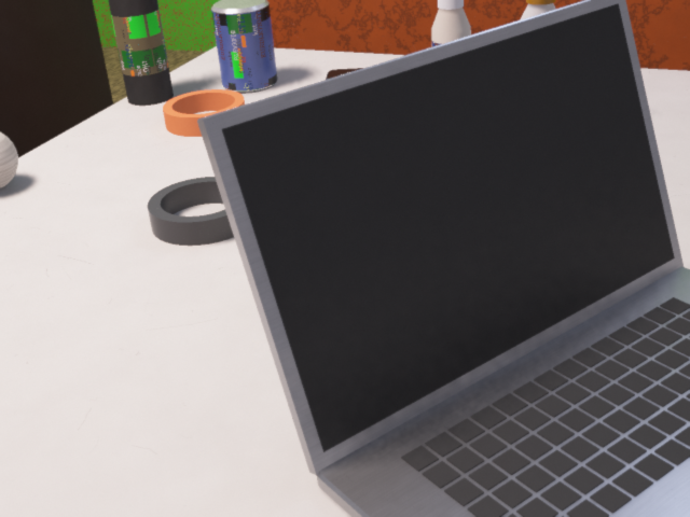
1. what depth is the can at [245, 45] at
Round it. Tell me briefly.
Somewhere near 118 cm.
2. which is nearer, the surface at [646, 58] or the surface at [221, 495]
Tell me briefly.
The surface at [221, 495] is closest.
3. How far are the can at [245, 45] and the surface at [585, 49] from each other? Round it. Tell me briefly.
My estimate is 61 cm.
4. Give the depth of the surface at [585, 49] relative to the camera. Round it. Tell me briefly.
Approximately 66 cm.
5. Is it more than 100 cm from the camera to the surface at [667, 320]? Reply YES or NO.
NO
